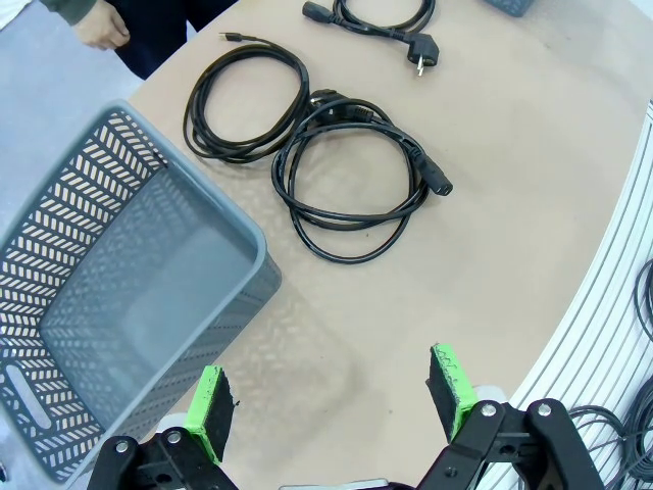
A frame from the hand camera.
The distance between the camera and pixel column 153, row 21 comes out to 0.618m.
Pixel column 97, row 29 lies at roughly 0.521m from the camera.
The depth at pixel column 192, row 63 is 0.429m.
From where the picture was taken, pixel column 57, row 234 is about 0.322m away.
In this image, the depth of pixel column 371, row 146 is roughly 0.387m.
The range from the camera to pixel column 17, row 149 is 1.309m.
Between pixel column 153, row 21 and pixel column 97, row 29, the distance is 0.135m.
From the viewpoint of this photo, pixel column 235, row 161 is 0.386m away.
